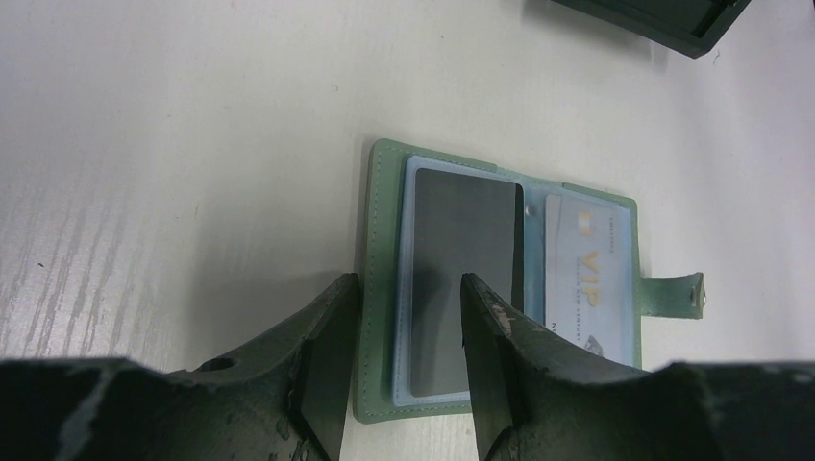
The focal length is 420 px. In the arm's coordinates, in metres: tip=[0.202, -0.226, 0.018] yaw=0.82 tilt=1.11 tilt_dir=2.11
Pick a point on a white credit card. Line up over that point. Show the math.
White credit card: pixel (586, 244)
Where the gripper would land: (402, 284)
Offset right in the picture ≈ 0.097 m
Offset up in the picture ≈ 0.019 m
Picture right, in the arm's axes = (cos(yaw), sin(yaw)) = (cos(0.82), sin(0.82)) = (0.682, 0.731)
Picture up, in the arm's axes = (-sin(yaw), cos(yaw)) = (-0.731, 0.682)
Move = offset right × picture right + offset up × picture up = 0.097 × (0.682, 0.731) + 0.019 × (-0.731, 0.682) = (0.052, 0.084) m
New position = tip + move = (0.202, -0.226) + (0.052, 0.084) = (0.254, -0.142) m
Length of the move = √(0.052² + 0.084²) = 0.099 m
Lined up before the move (within 0.02 m)? 0.099 ≥ 0.02, so no
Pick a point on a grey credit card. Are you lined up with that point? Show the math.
Grey credit card: pixel (468, 206)
Where the gripper would land: (402, 284)
Offset right in the picture ≈ 0.029 m
Offset up in the picture ≈ 0.031 m
Picture right, in the arm's axes = (cos(yaw), sin(yaw)) = (cos(0.82), sin(0.82)) = (0.682, 0.731)
Picture up, in the arm's axes = (-sin(yaw), cos(yaw)) = (-0.731, 0.682)
Move = offset right × picture right + offset up × picture up = 0.029 × (0.682, 0.731) + 0.031 × (-0.731, 0.682) = (-0.003, 0.042) m
New position = tip + move = (0.202, -0.226) + (-0.003, 0.042) = (0.199, -0.184) m
Length of the move = √((-0.003)² + 0.042²) = 0.042 m
Lined up (within 0.02 m)? 0.042 ≥ 0.02, so no
